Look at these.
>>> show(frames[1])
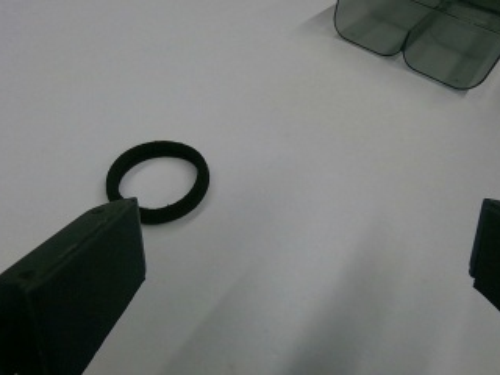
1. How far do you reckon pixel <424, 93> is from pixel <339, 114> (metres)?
I'd say 0.07 m.
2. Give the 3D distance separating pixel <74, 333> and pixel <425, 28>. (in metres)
They're about 0.29 m apart.
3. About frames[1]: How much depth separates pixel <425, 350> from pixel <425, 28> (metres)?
Depth difference is 0.12 m.
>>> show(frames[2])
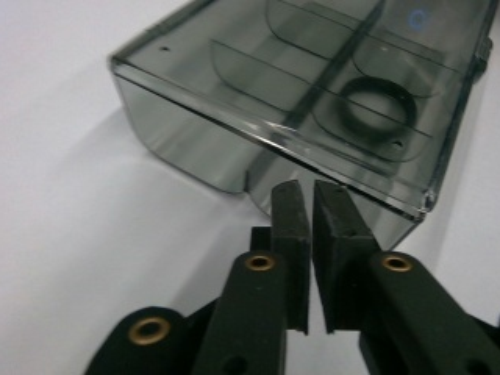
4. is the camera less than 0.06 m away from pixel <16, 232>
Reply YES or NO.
NO
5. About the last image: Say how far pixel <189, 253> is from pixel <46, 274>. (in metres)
About 0.05 m apart.
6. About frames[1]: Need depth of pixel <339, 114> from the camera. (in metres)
0.21 m from the camera.
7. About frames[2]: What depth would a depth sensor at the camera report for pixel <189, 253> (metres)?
I'd say 0.14 m.
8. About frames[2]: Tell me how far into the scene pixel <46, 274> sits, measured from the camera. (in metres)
0.13 m from the camera.
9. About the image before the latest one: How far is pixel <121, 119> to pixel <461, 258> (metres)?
It's about 0.19 m.
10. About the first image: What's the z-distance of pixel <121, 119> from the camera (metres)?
Maybe 0.19 m.
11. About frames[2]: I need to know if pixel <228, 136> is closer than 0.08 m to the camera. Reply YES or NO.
NO
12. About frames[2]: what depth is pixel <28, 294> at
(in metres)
Roughly 0.13 m.
